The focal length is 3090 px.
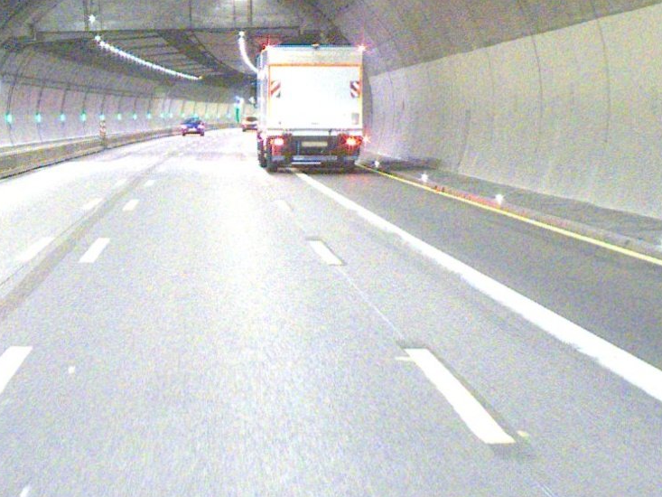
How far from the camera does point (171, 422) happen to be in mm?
15615

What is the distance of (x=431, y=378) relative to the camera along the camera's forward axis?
60.5ft

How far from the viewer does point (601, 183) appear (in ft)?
172

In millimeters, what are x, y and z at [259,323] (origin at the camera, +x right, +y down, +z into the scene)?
(-537, 559, 23261)

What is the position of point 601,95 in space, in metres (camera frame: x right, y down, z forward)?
(4.75, -2.69, 54.60)

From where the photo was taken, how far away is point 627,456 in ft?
46.7

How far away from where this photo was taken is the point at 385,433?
15.2 meters

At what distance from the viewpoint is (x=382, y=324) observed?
75.9 ft

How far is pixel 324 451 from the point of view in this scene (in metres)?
14.5

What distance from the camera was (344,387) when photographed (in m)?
17.8

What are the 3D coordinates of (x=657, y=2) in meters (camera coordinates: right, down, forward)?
(4.79, -3.59, 45.54)

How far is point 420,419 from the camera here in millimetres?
15889
